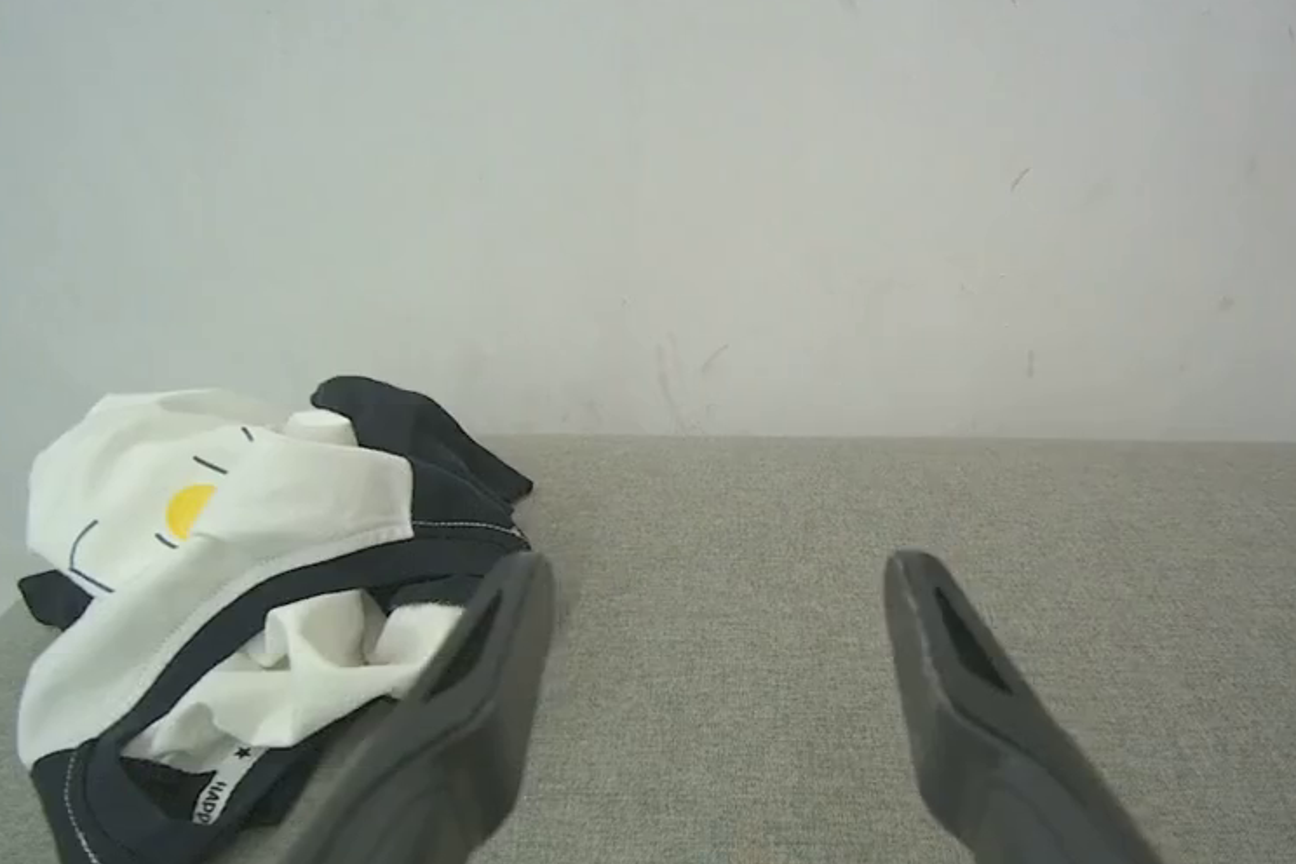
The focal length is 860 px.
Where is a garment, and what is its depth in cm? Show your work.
Location: (270, 542)
Endpoints: (28, 768), (405, 391)
Size in the image = √((405 − 28)² + (768 − 391)²) = 533 px
True size ≈ 18.3 cm
Depth = focal length × true size ÷ size in the image = 860 × 18.3 ÷ 533 = 29.5 cm
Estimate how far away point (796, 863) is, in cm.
24.1
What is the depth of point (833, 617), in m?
0.331
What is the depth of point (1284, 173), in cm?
52.8
